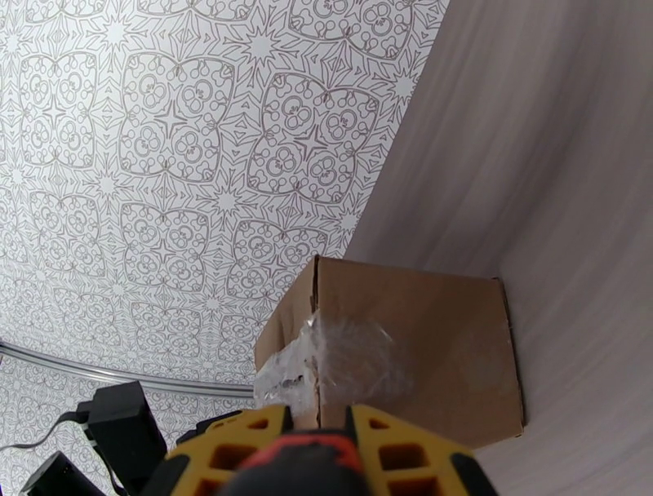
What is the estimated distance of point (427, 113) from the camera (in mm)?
386

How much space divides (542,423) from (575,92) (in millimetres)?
248

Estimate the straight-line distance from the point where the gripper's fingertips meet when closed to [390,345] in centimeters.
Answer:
10.8

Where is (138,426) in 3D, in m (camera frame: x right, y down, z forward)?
(-0.093, 0.089, 0.135)

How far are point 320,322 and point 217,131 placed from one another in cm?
36.5

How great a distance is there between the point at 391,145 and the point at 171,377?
80.4cm

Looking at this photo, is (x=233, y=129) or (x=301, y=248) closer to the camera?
(x=233, y=129)

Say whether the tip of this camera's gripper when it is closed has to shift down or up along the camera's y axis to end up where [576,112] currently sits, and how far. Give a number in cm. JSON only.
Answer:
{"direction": "up", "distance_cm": 15.1}

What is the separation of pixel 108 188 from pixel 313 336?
1.547 ft

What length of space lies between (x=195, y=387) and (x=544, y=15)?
1037 millimetres

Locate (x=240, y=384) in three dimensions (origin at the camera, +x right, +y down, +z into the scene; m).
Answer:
(-0.230, 0.375, 0.888)

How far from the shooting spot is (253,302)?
0.679 meters

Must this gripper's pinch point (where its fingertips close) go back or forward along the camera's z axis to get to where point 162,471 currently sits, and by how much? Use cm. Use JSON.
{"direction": "back", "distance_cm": 3.7}

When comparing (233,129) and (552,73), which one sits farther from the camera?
(233,129)

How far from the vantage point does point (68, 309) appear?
61.8 cm

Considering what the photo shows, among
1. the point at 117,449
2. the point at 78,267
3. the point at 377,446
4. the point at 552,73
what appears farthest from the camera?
the point at 78,267

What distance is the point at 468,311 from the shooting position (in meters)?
0.223

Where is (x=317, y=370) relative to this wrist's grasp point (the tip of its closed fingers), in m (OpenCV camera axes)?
(-0.005, 0.015, 0.084)

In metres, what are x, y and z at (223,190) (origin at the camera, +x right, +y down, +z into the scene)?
(-0.154, -0.092, 0.510)

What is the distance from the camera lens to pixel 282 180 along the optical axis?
1.687 feet

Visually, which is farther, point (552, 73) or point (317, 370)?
point (552, 73)

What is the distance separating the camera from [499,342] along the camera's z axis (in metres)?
0.223

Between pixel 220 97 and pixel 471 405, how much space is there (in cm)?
44.9

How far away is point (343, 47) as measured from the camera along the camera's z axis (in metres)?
0.392

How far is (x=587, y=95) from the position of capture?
16.8cm

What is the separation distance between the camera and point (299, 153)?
0.490 meters

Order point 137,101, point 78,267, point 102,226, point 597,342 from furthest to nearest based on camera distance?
1. point 78,267
2. point 102,226
3. point 137,101
4. point 597,342
